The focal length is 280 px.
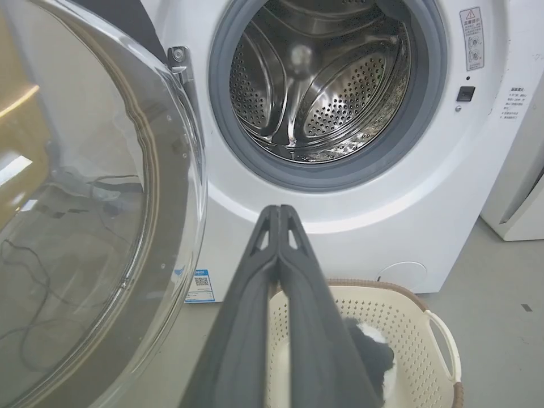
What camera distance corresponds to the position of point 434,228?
517mm

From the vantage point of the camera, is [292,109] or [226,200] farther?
[292,109]

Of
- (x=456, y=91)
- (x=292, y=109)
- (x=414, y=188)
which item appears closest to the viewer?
(x=456, y=91)

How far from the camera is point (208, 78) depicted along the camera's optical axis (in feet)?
1.270

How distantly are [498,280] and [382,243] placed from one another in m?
0.431

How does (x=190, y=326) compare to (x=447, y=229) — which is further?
(x=190, y=326)

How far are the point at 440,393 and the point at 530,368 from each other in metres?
0.304

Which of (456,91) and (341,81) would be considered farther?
(341,81)

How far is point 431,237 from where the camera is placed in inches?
20.86

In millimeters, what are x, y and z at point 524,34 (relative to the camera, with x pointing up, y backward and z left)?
(223, -325, -331)

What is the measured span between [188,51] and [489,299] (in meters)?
0.834

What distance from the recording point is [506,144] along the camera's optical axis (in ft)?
1.355

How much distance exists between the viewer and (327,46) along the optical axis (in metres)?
0.634

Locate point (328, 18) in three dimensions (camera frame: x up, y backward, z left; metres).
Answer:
(0.399, -0.573, -0.120)

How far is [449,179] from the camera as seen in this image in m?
0.453

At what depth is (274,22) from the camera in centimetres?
57.3

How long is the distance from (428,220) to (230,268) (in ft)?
1.308

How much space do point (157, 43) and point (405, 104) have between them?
36.5 cm

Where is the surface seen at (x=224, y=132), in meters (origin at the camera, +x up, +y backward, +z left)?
(0.111, -0.429, 0.074)

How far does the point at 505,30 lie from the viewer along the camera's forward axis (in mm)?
326

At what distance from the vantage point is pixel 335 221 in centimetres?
52.1

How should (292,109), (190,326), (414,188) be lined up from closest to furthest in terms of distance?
(414,188) → (190,326) → (292,109)

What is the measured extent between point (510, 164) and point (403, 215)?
0.518 meters
